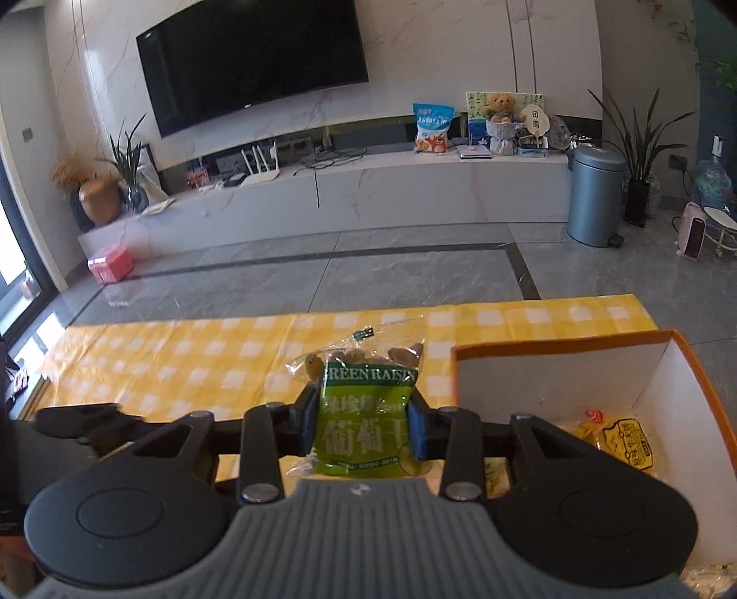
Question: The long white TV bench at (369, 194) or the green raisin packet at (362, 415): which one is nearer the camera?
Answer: The green raisin packet

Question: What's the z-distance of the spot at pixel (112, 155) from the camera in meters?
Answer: About 1.64 meters

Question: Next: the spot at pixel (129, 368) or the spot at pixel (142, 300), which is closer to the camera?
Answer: The spot at pixel (129, 368)

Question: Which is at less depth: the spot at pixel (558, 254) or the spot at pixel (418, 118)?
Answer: The spot at pixel (558, 254)

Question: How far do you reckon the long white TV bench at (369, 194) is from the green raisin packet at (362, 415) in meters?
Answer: About 1.45 meters

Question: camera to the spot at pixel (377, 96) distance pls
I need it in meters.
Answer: About 1.38 meters

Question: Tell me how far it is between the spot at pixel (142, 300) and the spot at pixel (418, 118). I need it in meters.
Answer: About 1.59 meters

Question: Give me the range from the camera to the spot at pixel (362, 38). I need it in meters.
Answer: About 1.21 meters

